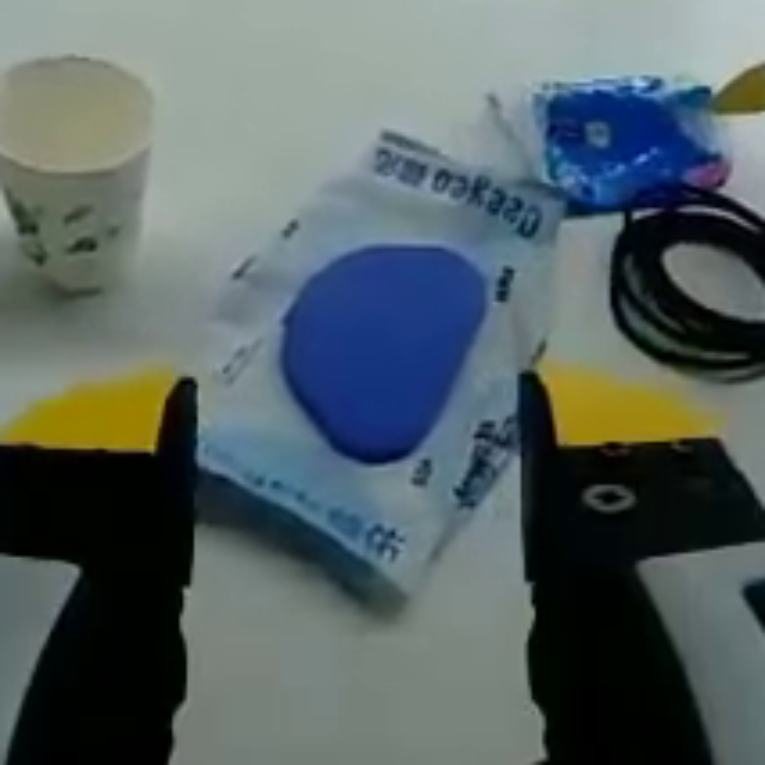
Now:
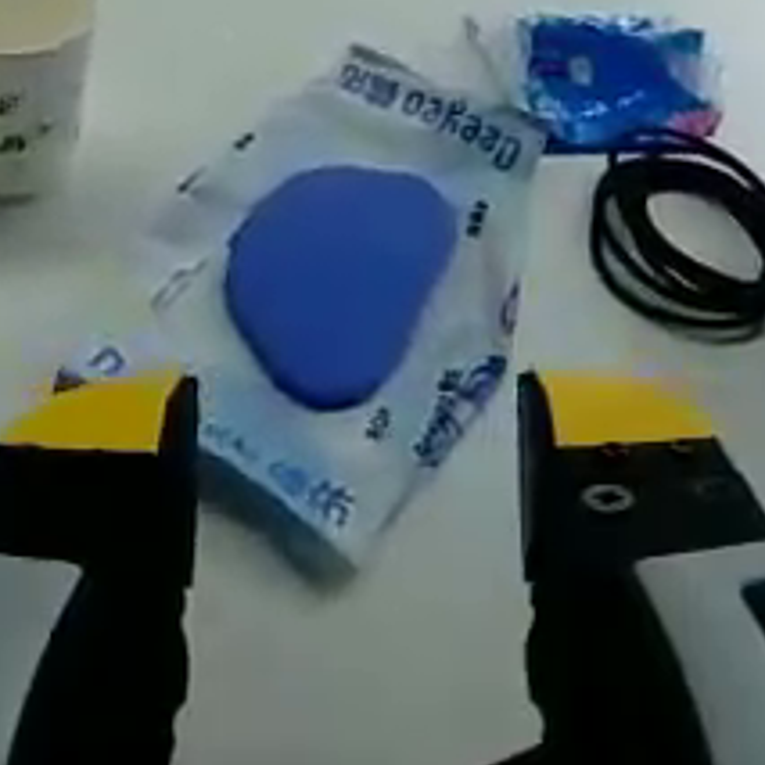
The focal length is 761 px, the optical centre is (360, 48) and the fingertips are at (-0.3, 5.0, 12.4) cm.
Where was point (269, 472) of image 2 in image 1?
[328, 519]
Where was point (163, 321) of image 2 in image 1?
[228, 394]
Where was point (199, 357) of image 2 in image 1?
[261, 423]
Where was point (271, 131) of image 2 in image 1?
[313, 217]
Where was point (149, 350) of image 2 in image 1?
[216, 419]
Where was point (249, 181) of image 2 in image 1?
[297, 265]
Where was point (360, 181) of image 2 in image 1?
[397, 257]
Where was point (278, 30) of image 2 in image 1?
[314, 119]
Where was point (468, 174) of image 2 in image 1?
[495, 243]
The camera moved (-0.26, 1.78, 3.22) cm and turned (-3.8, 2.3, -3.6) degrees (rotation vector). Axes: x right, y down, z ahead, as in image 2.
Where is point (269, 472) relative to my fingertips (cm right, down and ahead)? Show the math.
Same point in image 1: (328, 519)
Lens distortion: too large to triangulate
Depth ~ 19.0 cm
Right of the camera ~ -2.6 cm
Down from the camera ~ 12.0 cm
From the fingertips = (right, down, depth) - fingertips = (-2.6, 12.0, 19.0) - (-0.3, 5.0, 12.4) = (-2.3, 7.0, 6.6) cm
Between the fingers? no
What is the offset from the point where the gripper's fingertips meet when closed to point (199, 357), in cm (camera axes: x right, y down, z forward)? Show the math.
Same point in image 1: (261, 423)
Lens distortion: too large to triangulate
Depth ~ 22.0 cm
Right of the camera ~ -5.0 cm
Down from the camera ~ 9.6 cm
From the fingertips = (right, down, depth) - fingertips = (-5.0, 9.6, 22.0) - (-0.3, 5.0, 12.4) = (-4.7, 4.6, 9.6) cm
Between the fingers? no
